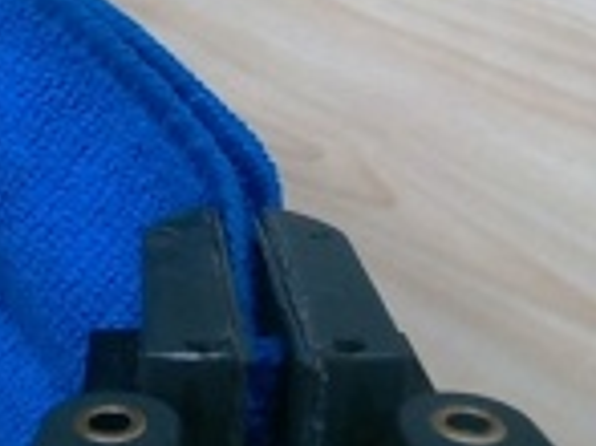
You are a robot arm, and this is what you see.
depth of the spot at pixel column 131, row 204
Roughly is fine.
Roughly 11 centimeters.

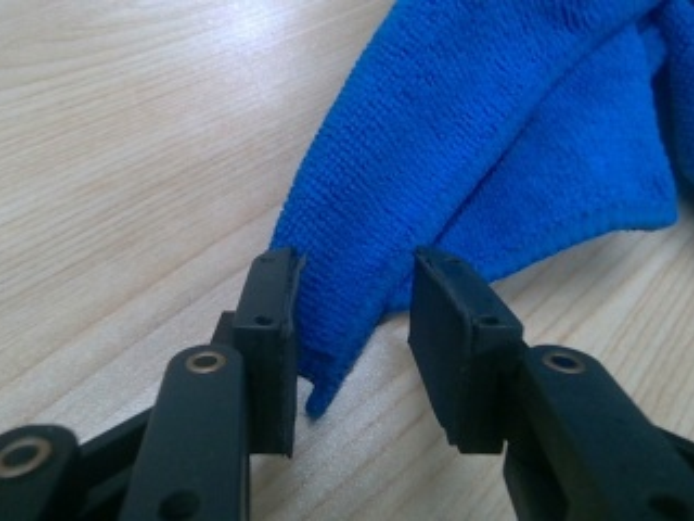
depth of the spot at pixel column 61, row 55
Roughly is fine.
Roughly 15 centimeters.

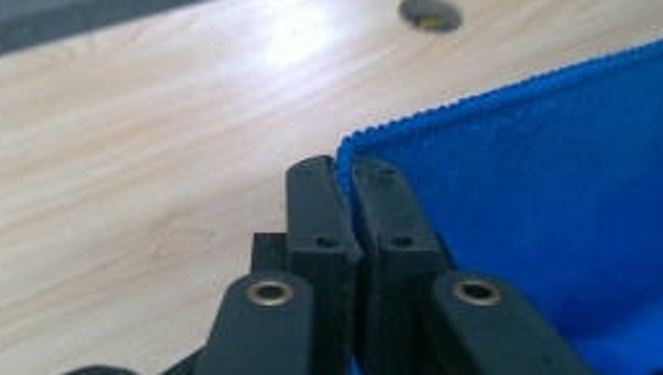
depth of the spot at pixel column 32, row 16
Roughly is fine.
Roughly 124 centimeters.

